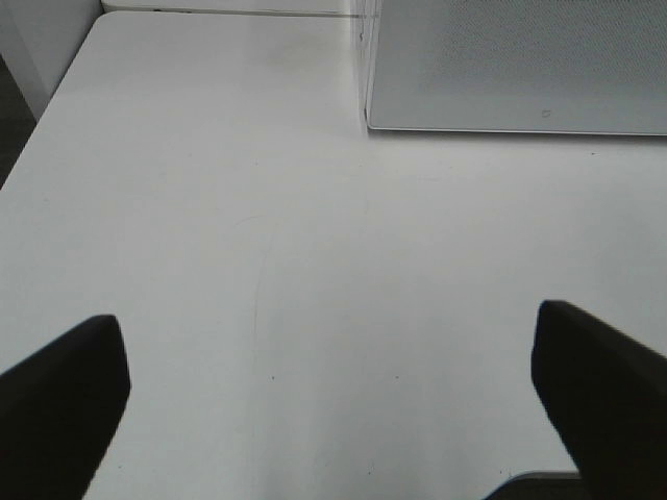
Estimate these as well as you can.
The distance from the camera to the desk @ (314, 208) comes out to 472 millimeters.
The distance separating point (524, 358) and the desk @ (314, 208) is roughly 215 millimeters.
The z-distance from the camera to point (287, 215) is 467 millimeters.
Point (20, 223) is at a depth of 456 millimeters.
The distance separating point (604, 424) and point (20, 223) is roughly 486 millimeters.
